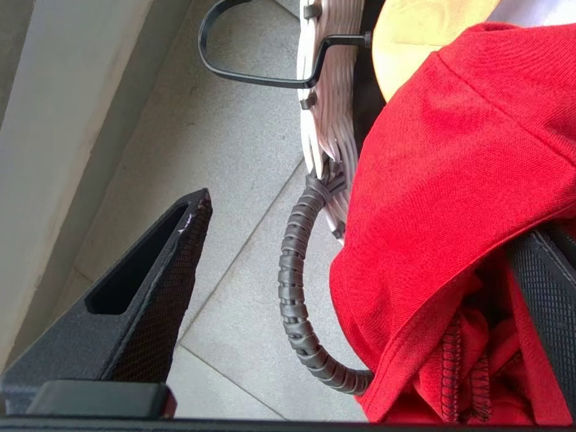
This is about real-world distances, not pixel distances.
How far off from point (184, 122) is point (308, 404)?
52.6 cm

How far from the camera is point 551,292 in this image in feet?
0.287

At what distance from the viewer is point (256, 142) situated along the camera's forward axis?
1.879 feet

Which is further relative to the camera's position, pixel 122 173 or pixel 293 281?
pixel 122 173

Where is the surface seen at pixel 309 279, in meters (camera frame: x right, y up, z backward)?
(0.034, -0.100, -0.621)

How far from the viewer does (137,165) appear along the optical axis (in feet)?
2.061

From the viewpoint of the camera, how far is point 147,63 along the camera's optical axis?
1.612 feet

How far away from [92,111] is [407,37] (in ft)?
1.253

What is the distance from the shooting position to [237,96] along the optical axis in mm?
558

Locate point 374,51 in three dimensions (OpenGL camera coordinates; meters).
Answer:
(0.045, 0.086, -0.203)

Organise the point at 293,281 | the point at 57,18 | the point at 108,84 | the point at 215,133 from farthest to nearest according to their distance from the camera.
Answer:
1. the point at 215,133
2. the point at 108,84
3. the point at 57,18
4. the point at 293,281

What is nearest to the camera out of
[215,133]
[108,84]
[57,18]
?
[57,18]

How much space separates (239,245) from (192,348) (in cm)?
23.2

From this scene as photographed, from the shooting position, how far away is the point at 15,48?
323mm

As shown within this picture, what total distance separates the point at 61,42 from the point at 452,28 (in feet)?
1.080

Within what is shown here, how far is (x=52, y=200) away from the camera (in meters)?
0.497

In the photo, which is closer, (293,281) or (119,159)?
(293,281)

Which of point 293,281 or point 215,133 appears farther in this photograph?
point 215,133

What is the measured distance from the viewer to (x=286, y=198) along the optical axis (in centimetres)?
58.8

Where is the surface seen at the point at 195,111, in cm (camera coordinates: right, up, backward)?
(-13.1, 15.0, -58.0)

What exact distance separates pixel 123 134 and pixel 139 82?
79mm

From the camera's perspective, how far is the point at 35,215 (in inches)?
19.25

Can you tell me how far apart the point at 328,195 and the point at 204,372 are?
626 mm
